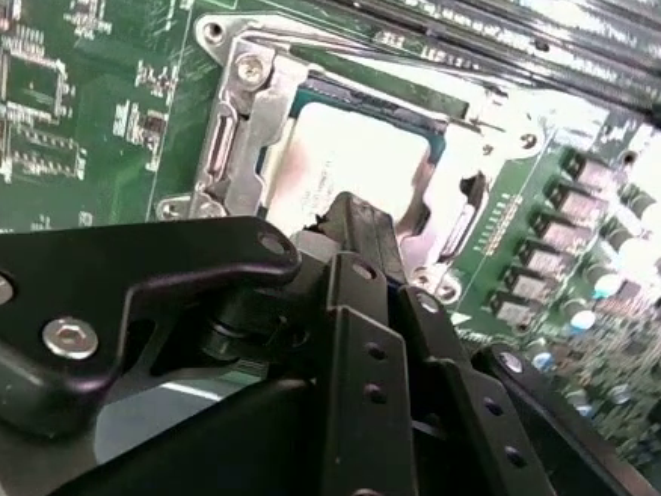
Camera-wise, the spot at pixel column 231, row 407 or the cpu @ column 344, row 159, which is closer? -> The spot at pixel column 231, row 407 is closest.
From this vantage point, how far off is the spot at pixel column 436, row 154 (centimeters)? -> It's 17.3 centimetres away.
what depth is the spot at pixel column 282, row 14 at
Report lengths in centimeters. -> Looks like 16.0 centimetres.
